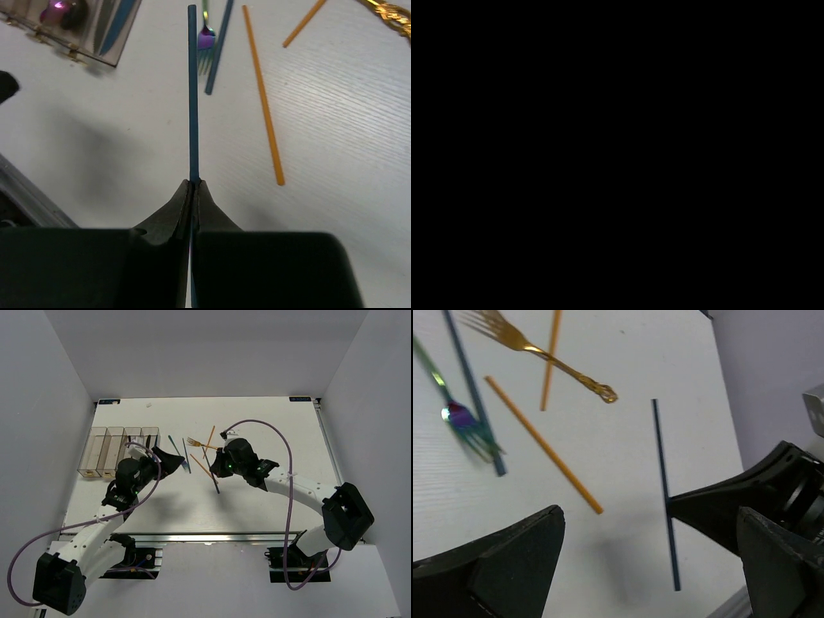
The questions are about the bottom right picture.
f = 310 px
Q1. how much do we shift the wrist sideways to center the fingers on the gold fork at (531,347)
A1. Looks like 14.0cm to the left.

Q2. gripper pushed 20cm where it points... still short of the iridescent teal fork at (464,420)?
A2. nope

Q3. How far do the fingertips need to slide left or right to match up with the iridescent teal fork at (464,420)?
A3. 16.7cm to the left, roughly.

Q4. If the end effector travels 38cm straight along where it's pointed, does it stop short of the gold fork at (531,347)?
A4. nope

